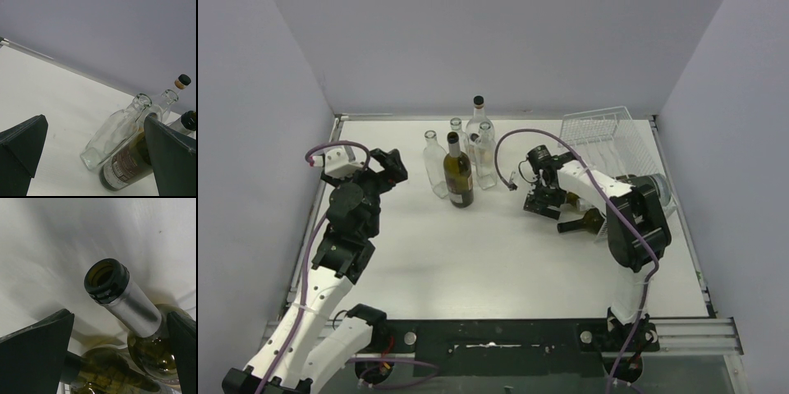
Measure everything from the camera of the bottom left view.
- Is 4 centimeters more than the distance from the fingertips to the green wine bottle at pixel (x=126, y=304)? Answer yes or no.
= yes
